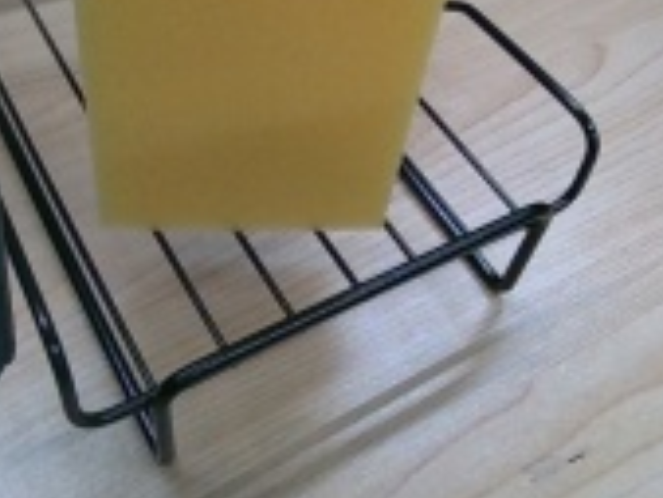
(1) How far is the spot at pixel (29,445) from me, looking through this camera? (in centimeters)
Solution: 20.9 centimeters
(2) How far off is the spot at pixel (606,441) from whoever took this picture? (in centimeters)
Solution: 23.2 centimeters
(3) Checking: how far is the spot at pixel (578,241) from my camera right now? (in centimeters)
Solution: 26.9 centimeters
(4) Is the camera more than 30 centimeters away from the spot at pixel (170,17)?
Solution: no
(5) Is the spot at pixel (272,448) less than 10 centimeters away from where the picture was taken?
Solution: no
